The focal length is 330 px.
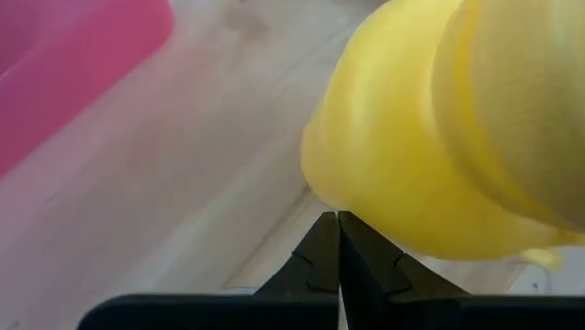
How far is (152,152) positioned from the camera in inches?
7.97

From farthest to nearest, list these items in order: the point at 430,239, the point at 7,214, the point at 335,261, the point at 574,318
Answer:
the point at 7,214
the point at 430,239
the point at 335,261
the point at 574,318

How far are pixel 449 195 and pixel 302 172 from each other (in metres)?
0.12

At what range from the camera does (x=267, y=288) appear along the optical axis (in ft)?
0.20

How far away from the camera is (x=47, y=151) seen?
0.20 m

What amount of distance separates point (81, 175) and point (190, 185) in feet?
0.21

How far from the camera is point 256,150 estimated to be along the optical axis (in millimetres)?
205

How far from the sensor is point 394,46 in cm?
9.4

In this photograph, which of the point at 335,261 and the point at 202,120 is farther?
the point at 202,120

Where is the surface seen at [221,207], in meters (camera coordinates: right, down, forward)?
(-0.043, 0.025, 0.203)

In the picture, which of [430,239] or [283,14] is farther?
[283,14]

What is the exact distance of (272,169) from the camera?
20.5 cm

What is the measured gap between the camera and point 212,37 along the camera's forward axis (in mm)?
206

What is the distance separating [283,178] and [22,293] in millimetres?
164

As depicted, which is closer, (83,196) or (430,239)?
(430,239)

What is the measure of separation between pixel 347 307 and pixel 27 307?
0.670ft

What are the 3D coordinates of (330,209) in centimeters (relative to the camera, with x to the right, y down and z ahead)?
(2.4, 2.7, 20.6)

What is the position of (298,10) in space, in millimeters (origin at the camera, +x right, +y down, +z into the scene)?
(4, -97, 209)

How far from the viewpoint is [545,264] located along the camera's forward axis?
211 mm

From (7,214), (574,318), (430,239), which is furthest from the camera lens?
(7,214)

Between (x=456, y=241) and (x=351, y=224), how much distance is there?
31 millimetres

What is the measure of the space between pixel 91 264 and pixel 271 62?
161 mm

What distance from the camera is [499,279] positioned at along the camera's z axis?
20.9cm
